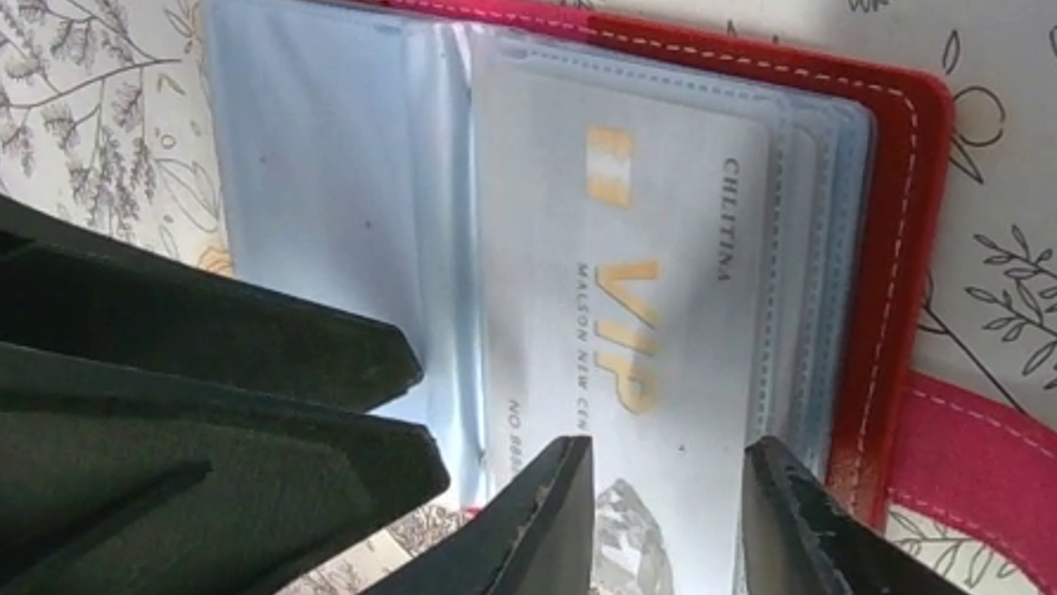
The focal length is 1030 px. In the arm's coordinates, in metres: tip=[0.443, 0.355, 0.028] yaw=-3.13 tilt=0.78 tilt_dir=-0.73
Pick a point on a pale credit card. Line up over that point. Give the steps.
Pale credit card: pixel (622, 174)
Going straight down, the gripper lands at: (704, 427)
Gap right in the picture ≈ -0.014 m
Gap up in the picture ≈ 0.037 m
Picture right, in the arm's axes = (cos(yaw), sin(yaw)) = (cos(-3.13), sin(-3.13)) = (-1.000, -0.012)
Picture up, in the arm's axes = (-sin(yaw), cos(yaw)) = (0.012, -1.000)
Move = gap right · picture right + gap up · picture up = -0.014 · (-1.000, -0.012) + 0.037 · (0.012, -1.000) = (0.014, -0.037) m
Goal = tip + move = (0.443, 0.355) + (0.014, -0.037) = (0.457, 0.318) m
Distance to move = √(0.014² + (-0.037)²) = 0.040 m
Already lined up (within 0.02 m)? 0.040 ≥ 0.02, so no
